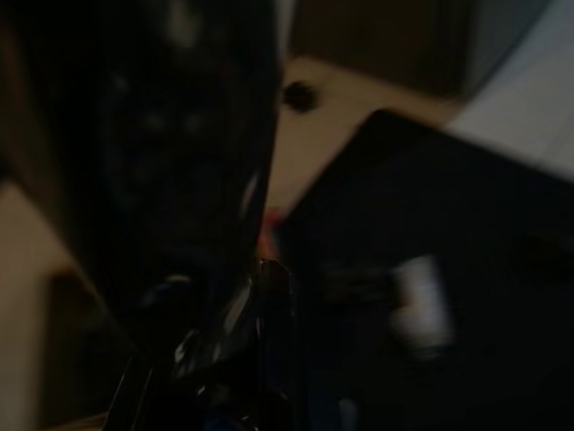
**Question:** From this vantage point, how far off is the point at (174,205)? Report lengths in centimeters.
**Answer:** The camera is 5.9 centimeters from the point at (174,205).

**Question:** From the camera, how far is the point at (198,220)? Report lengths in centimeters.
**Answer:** About 6.3 centimeters from the camera.

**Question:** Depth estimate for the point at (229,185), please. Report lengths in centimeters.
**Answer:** 6.3 centimeters, roughly.

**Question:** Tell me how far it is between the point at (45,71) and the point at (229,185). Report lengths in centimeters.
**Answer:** I get 3.0 centimeters.

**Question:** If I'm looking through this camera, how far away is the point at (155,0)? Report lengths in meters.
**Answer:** I'd say 0.045 meters.

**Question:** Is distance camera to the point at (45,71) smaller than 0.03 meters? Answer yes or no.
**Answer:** no

